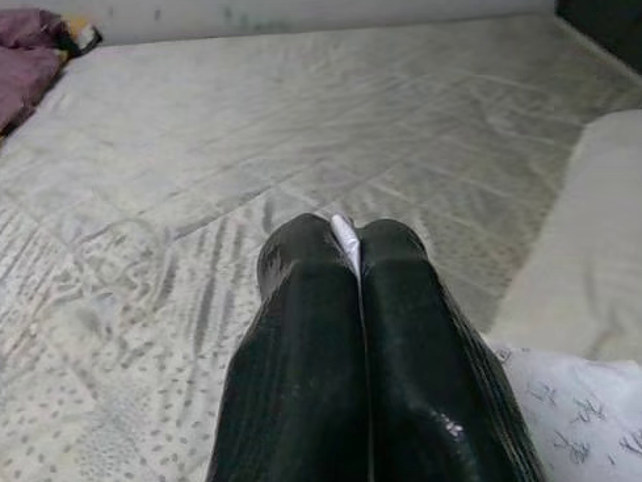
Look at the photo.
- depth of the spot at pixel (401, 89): 40.8in
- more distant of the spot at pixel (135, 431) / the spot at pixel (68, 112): the spot at pixel (68, 112)
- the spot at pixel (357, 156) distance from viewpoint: 33.7in
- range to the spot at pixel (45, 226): 29.7in
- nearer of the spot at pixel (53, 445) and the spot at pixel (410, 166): the spot at pixel (53, 445)
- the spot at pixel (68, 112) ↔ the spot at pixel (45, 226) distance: 15.3in
